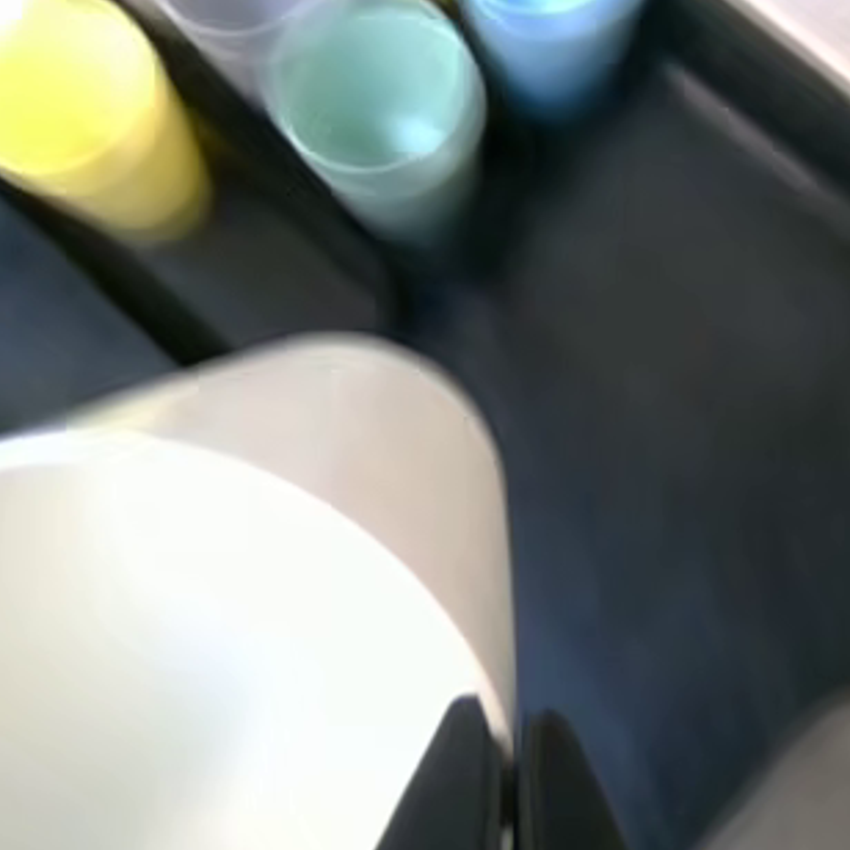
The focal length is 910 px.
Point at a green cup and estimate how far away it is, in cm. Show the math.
Location: (371, 81)
Endpoints: (306, 9), (468, 194)
Apparent size = √((468 − 306)² + (194 − 9)²) = 246 px
Actual size ≈ 9.0 cm
Distance = focal length × actual size / apparent size = 910 × 9.0 / 246 = 33.3 cm
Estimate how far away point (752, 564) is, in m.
0.382
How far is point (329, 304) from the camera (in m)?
0.399
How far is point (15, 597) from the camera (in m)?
0.110
